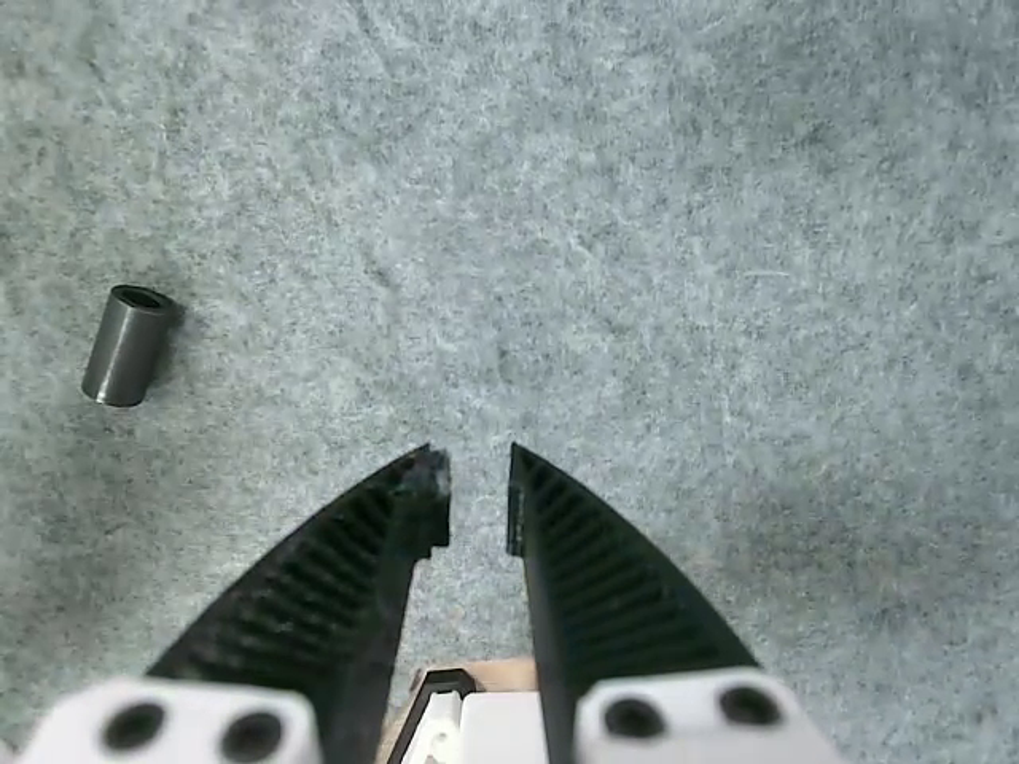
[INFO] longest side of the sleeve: 38 mm
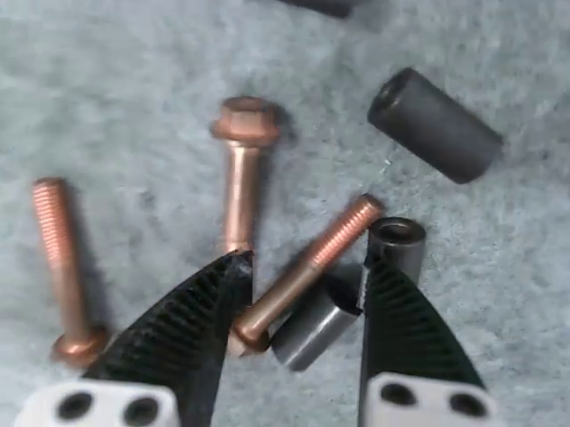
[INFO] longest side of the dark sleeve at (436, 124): 37 mm
